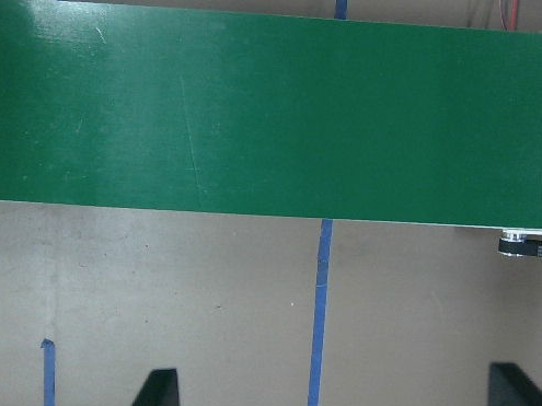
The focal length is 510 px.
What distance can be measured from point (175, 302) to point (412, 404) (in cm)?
24.4

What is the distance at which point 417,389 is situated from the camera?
482 mm

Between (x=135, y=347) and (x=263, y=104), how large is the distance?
0.854ft

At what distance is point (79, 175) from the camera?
385 mm

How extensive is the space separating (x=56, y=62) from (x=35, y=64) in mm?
15

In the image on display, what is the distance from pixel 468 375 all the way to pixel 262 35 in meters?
0.363

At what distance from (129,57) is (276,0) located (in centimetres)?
14.1

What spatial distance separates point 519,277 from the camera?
0.466 m

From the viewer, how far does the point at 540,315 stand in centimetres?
47.1

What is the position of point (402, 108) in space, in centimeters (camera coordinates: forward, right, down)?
(37.5, 9.8, -7.0)

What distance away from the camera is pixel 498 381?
0.443 feet

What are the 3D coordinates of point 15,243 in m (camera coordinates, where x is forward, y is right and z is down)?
(0.467, -0.228, 0.036)

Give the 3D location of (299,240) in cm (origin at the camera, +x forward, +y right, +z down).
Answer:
(46.4, 2.6, 3.4)

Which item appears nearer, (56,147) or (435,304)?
(56,147)

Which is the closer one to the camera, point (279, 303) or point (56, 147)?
point (56, 147)

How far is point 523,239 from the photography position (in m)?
0.415

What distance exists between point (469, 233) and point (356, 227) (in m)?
0.104

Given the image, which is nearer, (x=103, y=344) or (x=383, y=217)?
(x=383, y=217)

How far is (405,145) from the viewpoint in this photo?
0.379m

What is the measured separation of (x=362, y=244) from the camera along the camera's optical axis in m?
0.464

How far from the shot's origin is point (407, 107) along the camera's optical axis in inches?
14.75
